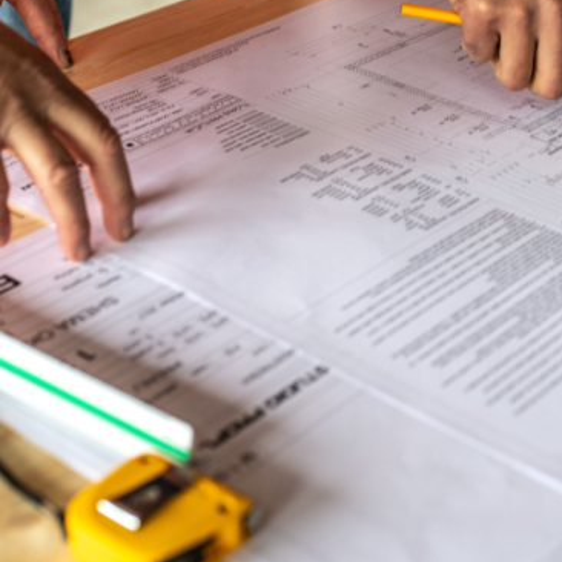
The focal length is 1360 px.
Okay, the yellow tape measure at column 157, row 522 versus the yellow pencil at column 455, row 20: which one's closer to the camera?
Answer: The yellow tape measure is in front.
